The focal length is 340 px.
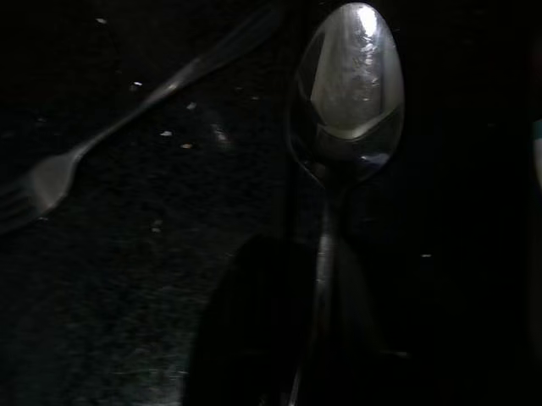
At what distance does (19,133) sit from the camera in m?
0.125

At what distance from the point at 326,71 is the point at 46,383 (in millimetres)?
130

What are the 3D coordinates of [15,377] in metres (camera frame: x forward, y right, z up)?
(0.105, -0.078, -0.055)

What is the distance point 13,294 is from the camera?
110 millimetres

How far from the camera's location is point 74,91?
0.417 feet

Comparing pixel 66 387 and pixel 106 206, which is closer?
pixel 66 387

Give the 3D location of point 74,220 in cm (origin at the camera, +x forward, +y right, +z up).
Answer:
(13.3, -7.6, -0.8)

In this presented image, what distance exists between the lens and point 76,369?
0.337 ft

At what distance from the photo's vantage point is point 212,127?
125 mm

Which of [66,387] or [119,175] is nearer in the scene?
[66,387]

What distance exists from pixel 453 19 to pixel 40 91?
0.156 m

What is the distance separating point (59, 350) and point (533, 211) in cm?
15.7

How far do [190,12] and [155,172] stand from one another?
0.238 ft

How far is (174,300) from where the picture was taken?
111 mm

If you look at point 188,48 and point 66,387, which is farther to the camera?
point 188,48

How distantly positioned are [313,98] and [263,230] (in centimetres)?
4.6

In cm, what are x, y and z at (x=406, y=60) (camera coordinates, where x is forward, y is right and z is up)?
(12.1, 4.8, 4.9)

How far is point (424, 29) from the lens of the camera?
121 mm

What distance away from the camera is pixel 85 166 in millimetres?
134

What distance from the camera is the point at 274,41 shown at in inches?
5.20
